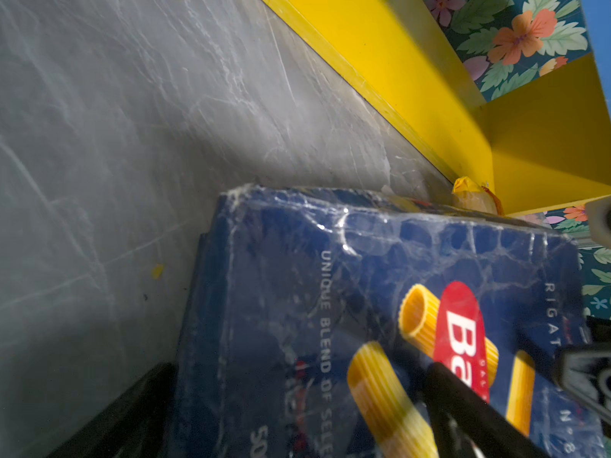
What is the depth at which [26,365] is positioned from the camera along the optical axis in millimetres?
84

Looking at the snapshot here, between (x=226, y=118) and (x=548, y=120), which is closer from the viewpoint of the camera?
(x=226, y=118)

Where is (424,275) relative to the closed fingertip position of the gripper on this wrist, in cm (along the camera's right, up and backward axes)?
(5.1, 3.4, -1.1)

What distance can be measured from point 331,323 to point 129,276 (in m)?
0.086

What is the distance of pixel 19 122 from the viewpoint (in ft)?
0.306

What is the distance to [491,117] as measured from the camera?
0.433 metres

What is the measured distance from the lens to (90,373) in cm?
9.3

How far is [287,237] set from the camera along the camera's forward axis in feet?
0.265

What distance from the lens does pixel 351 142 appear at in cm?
21.6

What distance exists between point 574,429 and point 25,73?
30.1 centimetres

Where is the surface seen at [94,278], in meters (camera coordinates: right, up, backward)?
(-0.083, -0.018, -0.099)

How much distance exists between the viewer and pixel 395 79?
257 millimetres

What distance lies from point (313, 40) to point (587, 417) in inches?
11.14

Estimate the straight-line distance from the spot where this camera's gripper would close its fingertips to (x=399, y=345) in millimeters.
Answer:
39

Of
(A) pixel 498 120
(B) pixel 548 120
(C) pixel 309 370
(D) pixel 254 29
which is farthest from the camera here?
(A) pixel 498 120

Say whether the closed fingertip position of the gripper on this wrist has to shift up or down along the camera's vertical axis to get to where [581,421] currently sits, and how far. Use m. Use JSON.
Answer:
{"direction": "down", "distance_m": 0.047}

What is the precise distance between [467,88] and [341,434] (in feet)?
1.532

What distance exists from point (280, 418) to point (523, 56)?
2.013 feet

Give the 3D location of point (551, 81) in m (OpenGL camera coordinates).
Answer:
(0.359, 0.202, -0.384)

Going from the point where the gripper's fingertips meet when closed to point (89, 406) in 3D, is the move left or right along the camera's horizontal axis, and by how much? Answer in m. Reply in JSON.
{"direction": "left", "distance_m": 0.077}

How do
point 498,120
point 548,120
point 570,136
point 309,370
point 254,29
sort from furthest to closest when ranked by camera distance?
point 498,120
point 548,120
point 570,136
point 254,29
point 309,370

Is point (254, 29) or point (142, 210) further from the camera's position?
point (254, 29)

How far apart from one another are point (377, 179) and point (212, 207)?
15.2 cm

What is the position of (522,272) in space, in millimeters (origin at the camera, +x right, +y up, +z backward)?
(114, -22, -136)

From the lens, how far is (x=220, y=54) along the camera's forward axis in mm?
152

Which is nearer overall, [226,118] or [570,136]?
[226,118]

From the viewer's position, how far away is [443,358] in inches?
4.05
